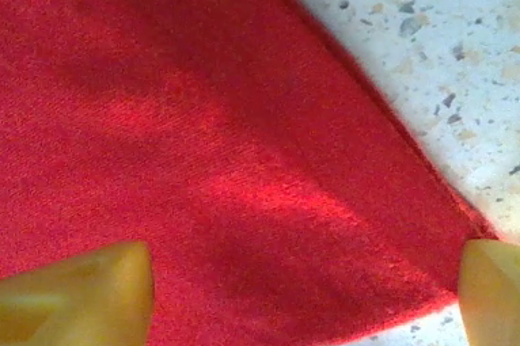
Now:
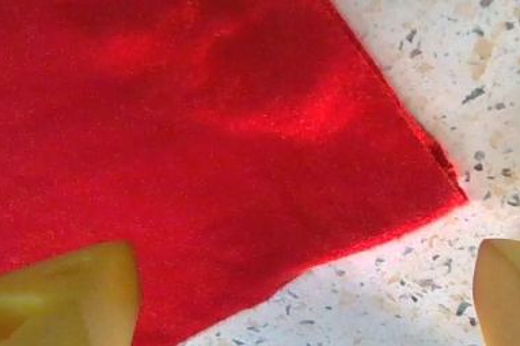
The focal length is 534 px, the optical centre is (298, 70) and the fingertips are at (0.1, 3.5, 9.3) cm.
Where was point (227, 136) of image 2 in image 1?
[244, 203]
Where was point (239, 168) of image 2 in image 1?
[258, 236]
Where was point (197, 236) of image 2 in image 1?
[217, 300]
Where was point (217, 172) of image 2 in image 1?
[235, 238]
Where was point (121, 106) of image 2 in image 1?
[127, 168]
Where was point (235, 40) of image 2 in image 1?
[247, 105]
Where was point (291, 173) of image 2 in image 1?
[315, 242]
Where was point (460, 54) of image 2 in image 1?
[508, 122]
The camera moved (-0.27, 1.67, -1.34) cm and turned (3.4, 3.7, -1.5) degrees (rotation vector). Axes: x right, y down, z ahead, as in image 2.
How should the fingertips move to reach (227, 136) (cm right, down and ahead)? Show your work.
Match in image 1: (244, 203)
Lens distortion: small
Corrected for the turn = (244, 203) rotated by (-3.4, -3.7, 1.5) degrees = (204, 237)
Disparity in y = 237 − 136 = 101 px
Pixels from centre = 237 − 70 = 167 px
Depth = (focal length × move down − pixels from centre × move ahead) ÷ disparity = (534 × 1.67 − 167 × (-1.34)) ÷ 101 = (891.78 − (-223.78)) ÷ 101 = 1115.56 ÷ 101 = 11.0 cm
Right of the camera = (x − centre x) × depth ÷ focal length = (227 − 298) × 11.0 ÷ 534 = -1.5 cm
Down from the camera = (y − centre y) × depth ÷ focal length = (136 − 70) × 11.0 ÷ 534 = 1.4 cm
Offset = (right, down, depth) − fingertips = (-1.5, 1.4, 11.0) − (0.1, 3.5, 9.3) = (-1.6, -2.1, 1.7) cm
If I closed now, would that point be between the fingertips? no
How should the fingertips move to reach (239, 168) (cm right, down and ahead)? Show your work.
Match in image 1: (258, 236)
Lens distortion: small
Corrected for the turn = (258, 236) rotated by (-3.4, -3.7, 1.5) degrees = (217, 271)
Disparity in y = 271 − 168 = 103 px
Pixels from centre = 271 − 70 = 201 px
Depth = (focal length × move down − pixels from centre × move ahead) ÷ disparity = (534 × 1.67 − 201 × (-1.34)) ÷ 103 = (891.78 − (-269.34)) ÷ 103 = 1161.12 ÷ 103 = 11.3 cm
Right of the camera = (x − centre x) × depth ÷ focal length = (239 − 298) × 11.3 ÷ 534 = -1.2 cm
Down from the camera = (y − centre y) × depth ÷ focal length = (168 − 70) × 11.3 ÷ 534 = 2.1 cm
Offset = (right, down, depth) − fingertips = (-1.2, 2.1, 11.3) − (0.1, 3.5, 9.3) = (-1.3, -1.4, 2.0) cm
If I closed now, would that point be between the fingertips? no
